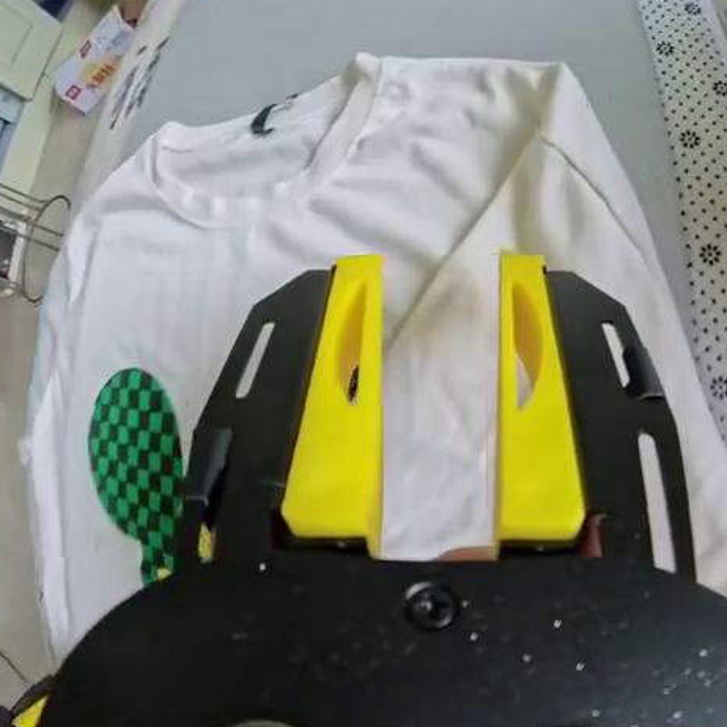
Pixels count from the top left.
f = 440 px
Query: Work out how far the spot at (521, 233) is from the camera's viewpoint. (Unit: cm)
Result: 20.8
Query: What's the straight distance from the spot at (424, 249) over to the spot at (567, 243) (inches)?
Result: 3.0
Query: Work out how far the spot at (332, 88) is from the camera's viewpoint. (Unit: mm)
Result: 273
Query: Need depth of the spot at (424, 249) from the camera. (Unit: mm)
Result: 230
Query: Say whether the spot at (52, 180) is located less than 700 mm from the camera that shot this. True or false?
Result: false
